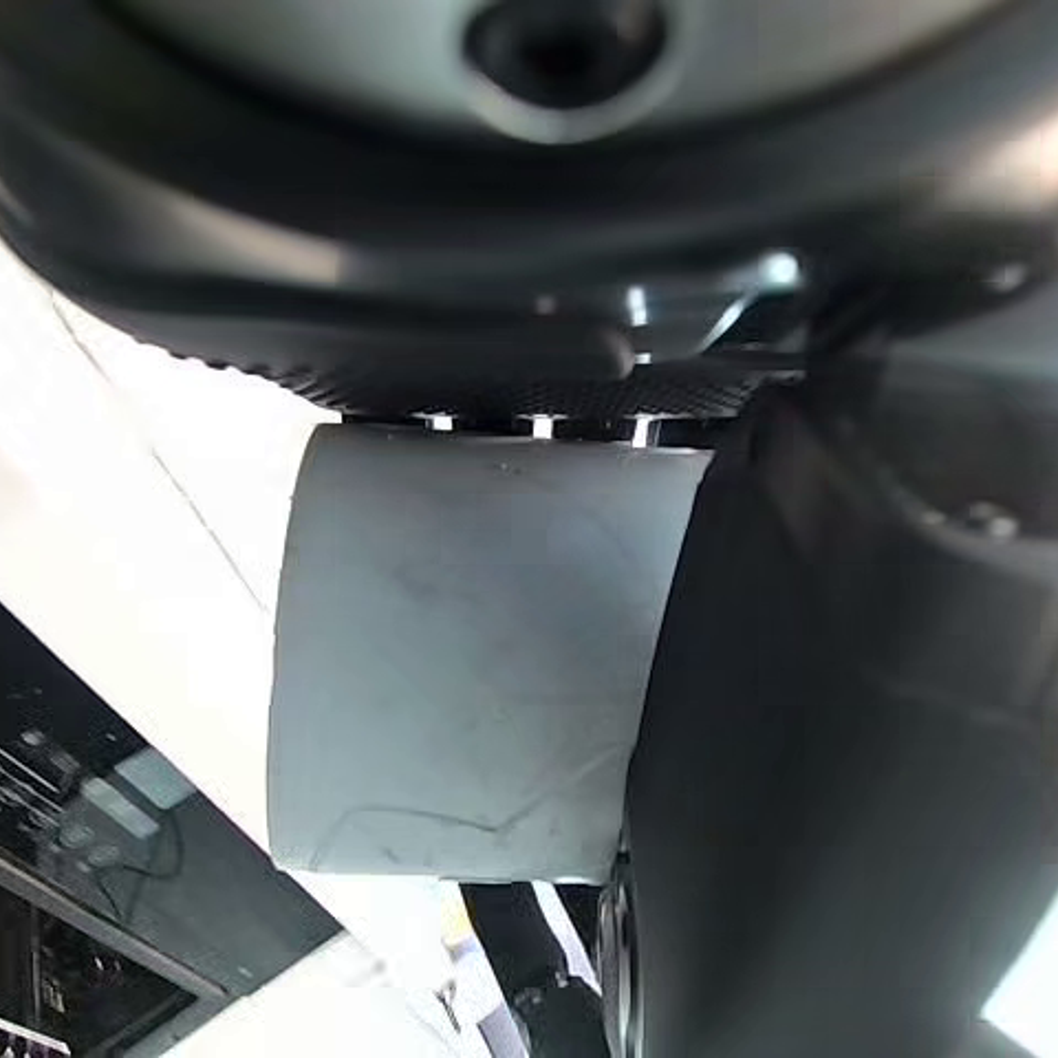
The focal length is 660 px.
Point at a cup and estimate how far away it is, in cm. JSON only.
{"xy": [457, 646], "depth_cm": 7.2}
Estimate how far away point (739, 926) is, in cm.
5.5
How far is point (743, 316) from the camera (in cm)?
5.0
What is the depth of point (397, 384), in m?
0.067
